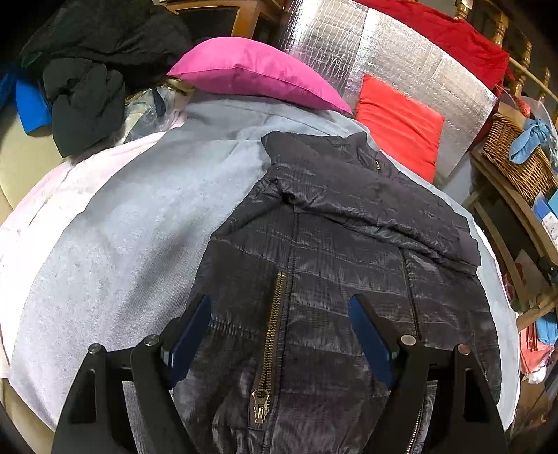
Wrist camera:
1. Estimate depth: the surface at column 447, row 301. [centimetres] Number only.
24.4
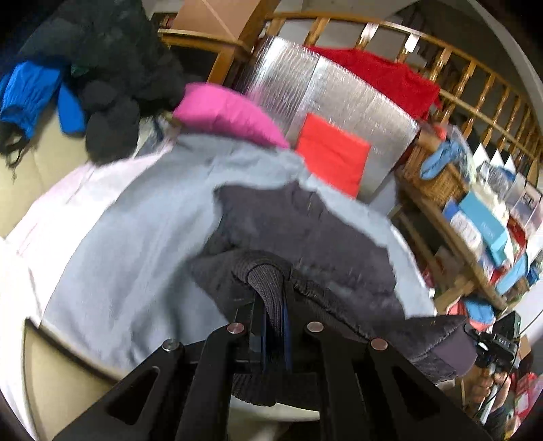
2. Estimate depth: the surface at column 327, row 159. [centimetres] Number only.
94.3
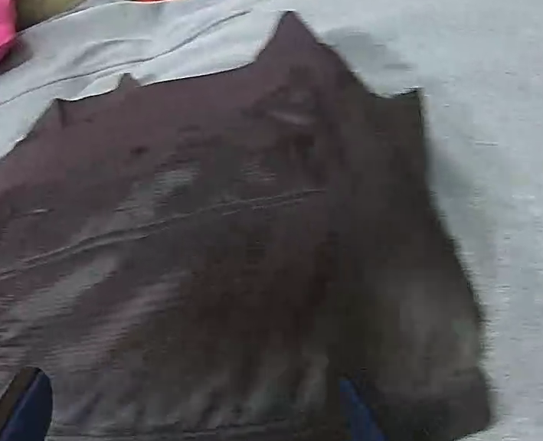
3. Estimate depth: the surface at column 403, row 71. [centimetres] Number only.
37.0
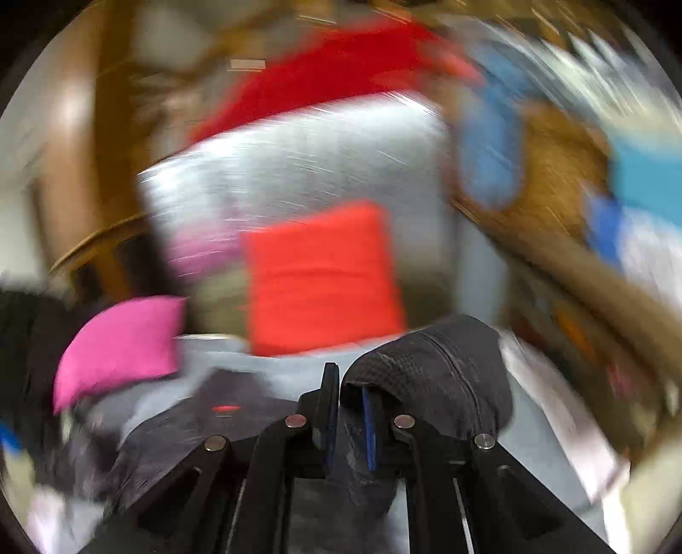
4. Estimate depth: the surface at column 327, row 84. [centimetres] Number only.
56.9
